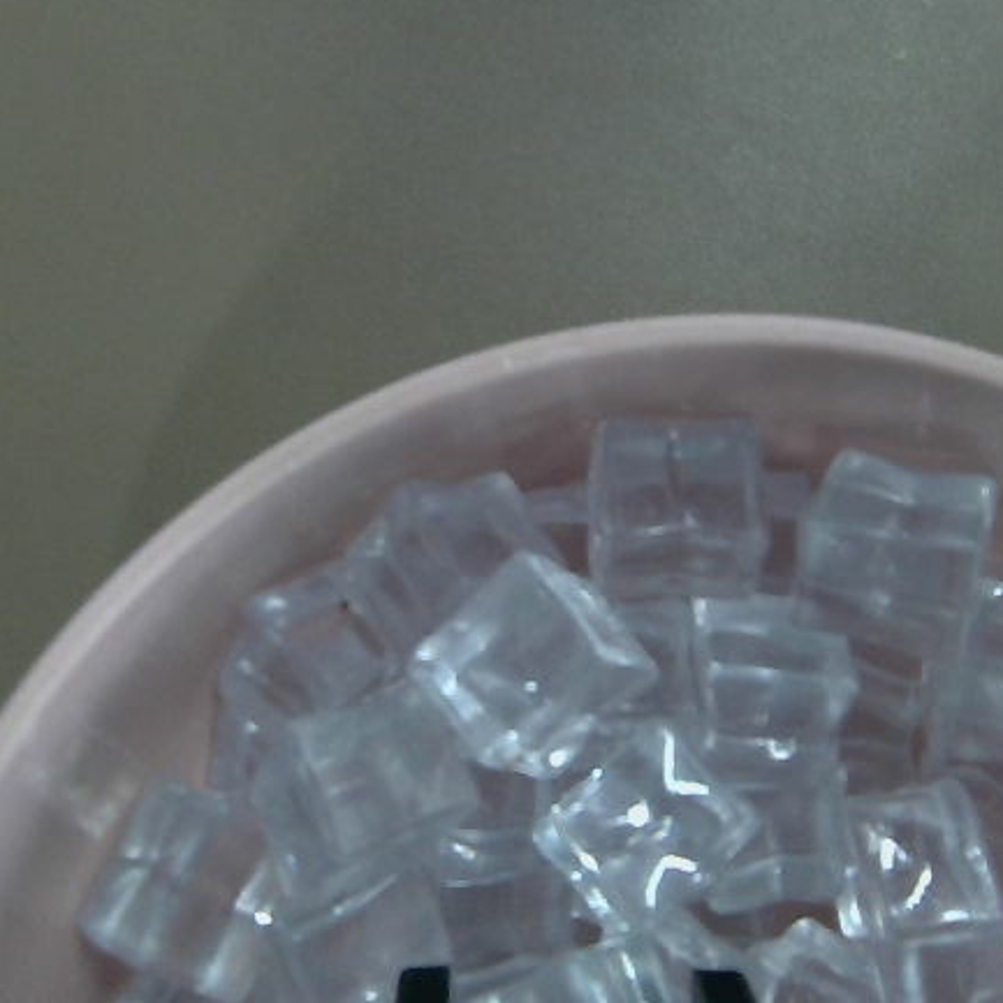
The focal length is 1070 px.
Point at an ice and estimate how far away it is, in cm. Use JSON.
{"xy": [536, 654], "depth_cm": 14.7}
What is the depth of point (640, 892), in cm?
15.4
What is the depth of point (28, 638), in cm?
21.5
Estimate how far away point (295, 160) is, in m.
0.223
